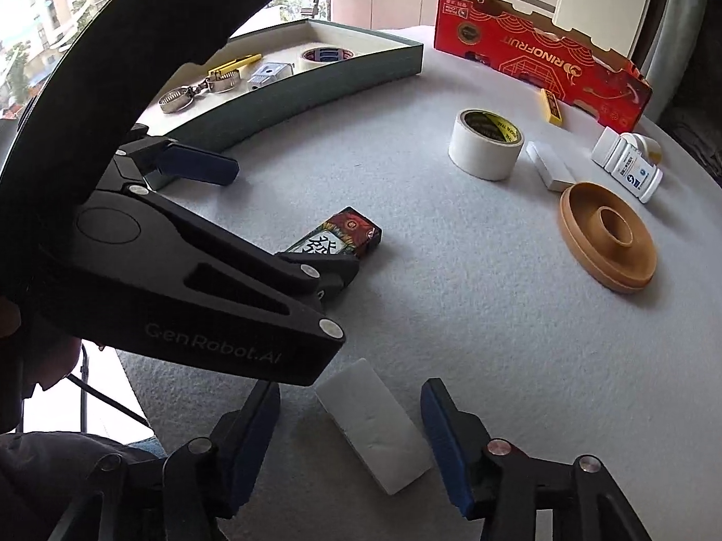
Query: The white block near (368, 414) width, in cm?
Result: roughly 2.3 cm
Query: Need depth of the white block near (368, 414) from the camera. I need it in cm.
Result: roughly 11.2 cm
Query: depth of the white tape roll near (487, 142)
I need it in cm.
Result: roughly 16.2 cm
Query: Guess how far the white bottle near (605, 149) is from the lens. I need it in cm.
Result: roughly 18.7 cm
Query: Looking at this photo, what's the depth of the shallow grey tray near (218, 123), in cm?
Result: roughly 18.0 cm
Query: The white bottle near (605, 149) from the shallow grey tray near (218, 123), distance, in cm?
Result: roughly 31.0 cm
